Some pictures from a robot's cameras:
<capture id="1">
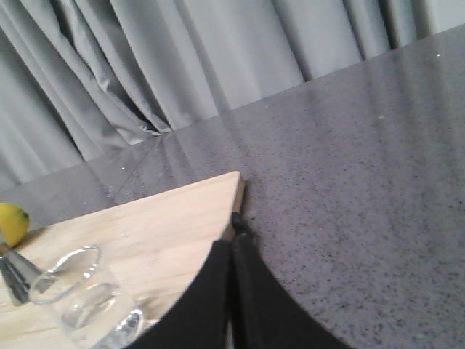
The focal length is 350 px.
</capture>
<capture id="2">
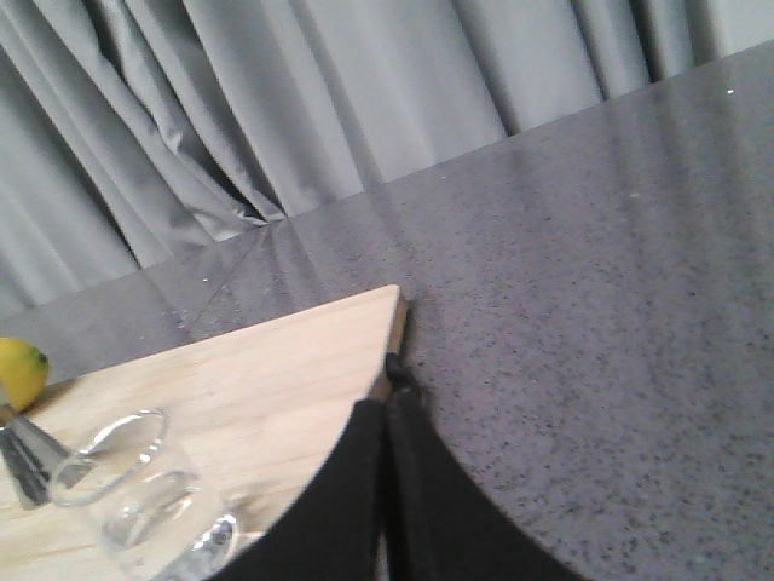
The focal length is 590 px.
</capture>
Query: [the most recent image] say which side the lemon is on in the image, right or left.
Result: Left.
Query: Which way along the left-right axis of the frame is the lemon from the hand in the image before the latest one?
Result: Left.
